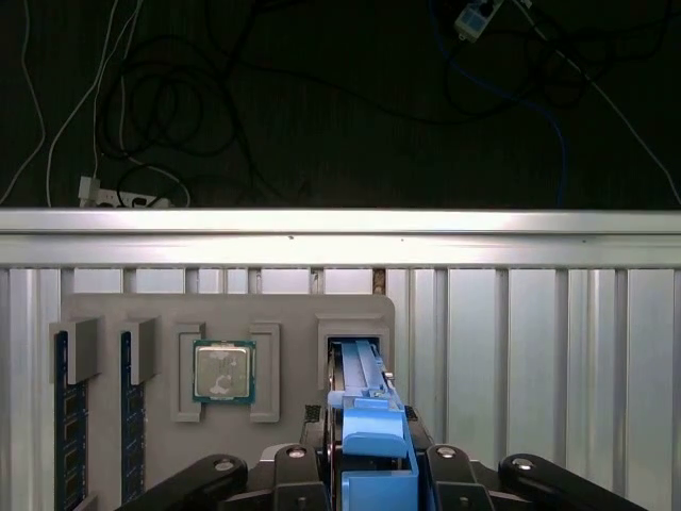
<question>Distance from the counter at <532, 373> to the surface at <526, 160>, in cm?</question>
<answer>It comes to 99 cm.</answer>
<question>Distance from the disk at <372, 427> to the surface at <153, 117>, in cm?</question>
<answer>It comes to 118 cm.</answer>
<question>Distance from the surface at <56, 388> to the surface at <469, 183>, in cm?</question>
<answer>It comes to 105 cm.</answer>
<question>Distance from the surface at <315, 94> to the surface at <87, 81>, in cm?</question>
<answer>It comes to 60 cm.</answer>
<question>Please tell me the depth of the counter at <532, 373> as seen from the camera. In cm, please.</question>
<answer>Somewhere near 27 cm.</answer>
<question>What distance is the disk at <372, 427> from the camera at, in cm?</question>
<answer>12 cm from the camera.</answer>
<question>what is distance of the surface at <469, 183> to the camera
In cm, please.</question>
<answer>112 cm from the camera.</answer>
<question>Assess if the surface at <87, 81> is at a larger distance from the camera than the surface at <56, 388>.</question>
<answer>Yes</answer>
